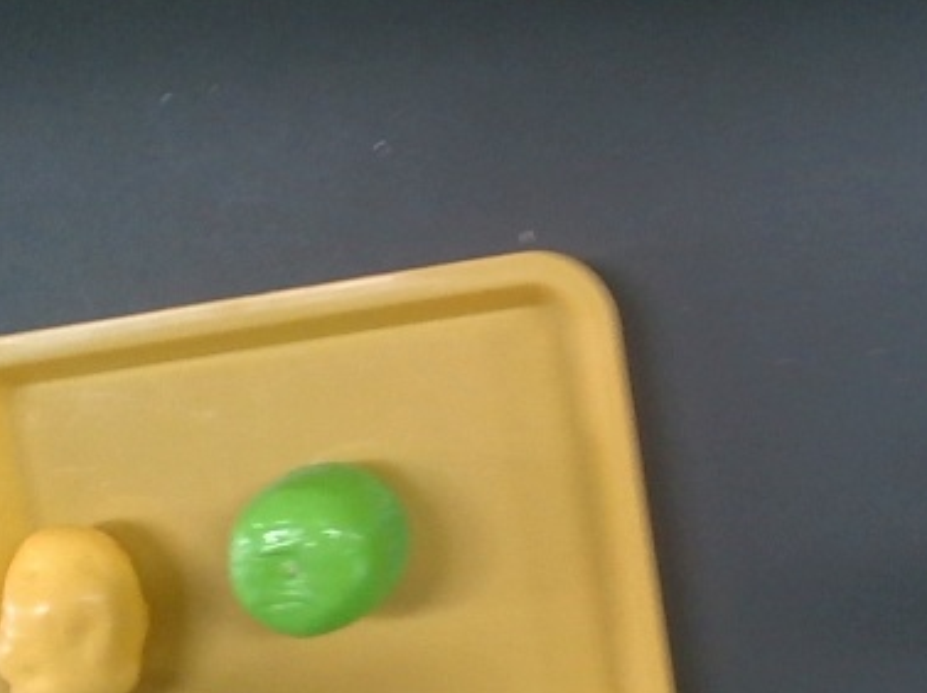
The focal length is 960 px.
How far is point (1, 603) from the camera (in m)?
0.45
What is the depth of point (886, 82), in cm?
43.3
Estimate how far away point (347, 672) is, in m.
0.47
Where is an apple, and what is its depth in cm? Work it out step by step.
Location: (320, 551)
Edges: (236, 599), (399, 501)
Span in pixels = sqrt((399 - 236)**2 + (599 - 501)**2) = 190 px
Real span ~ 8.1 cm
Depth = focal length * real span / span in pixels = 960 * 8.1 / 190 = 40.9 cm
